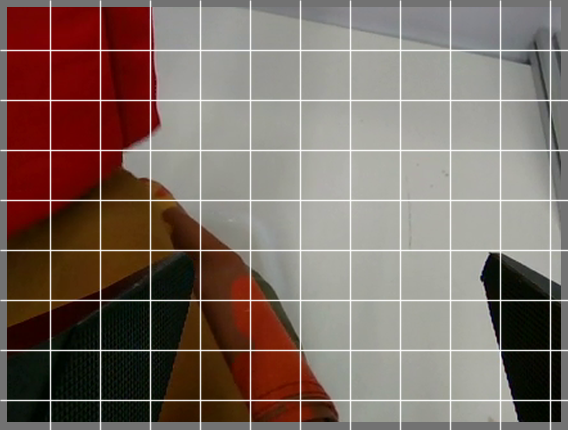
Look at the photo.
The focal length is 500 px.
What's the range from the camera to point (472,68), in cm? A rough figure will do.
About 67 cm.
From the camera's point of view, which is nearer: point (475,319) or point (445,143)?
Point (475,319).
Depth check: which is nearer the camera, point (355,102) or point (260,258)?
Point (260,258).
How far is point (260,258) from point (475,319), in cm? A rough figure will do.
About 22 cm.
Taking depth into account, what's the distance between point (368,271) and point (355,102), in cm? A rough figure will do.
About 23 cm.
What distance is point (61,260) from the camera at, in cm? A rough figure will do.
About 25 cm.
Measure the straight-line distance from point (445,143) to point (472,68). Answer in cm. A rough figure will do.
About 16 cm.
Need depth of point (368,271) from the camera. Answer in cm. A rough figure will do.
About 50 cm.
